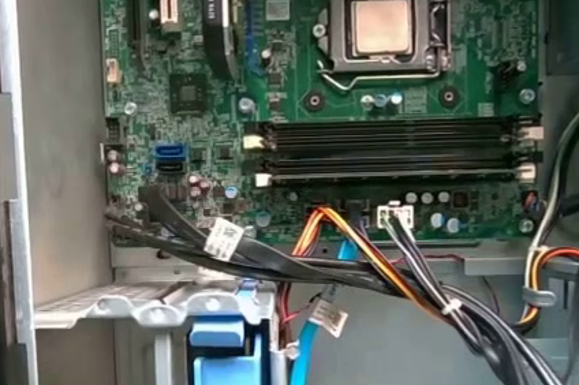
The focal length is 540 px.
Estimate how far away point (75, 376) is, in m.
0.264
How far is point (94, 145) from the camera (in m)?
0.298
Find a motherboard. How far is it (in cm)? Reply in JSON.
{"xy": [291, 75], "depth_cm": 30.4}
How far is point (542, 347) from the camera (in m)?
0.267
